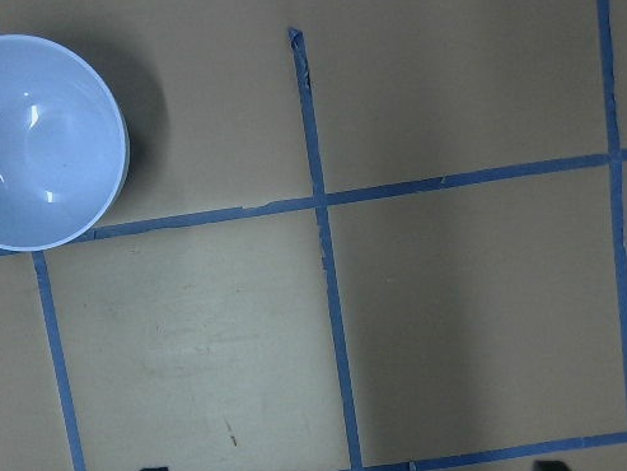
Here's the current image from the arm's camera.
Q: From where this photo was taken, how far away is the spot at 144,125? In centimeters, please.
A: The depth is 48.3 centimeters.
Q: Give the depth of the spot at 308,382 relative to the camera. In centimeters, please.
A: I'd say 50.0 centimeters.
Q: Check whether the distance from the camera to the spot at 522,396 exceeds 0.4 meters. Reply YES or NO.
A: YES
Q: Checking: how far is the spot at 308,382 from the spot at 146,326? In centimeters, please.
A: My estimate is 14.6 centimeters.
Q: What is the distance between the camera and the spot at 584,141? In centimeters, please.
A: Depth: 48.6 centimeters.
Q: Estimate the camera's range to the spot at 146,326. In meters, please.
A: I'd say 0.495 meters.
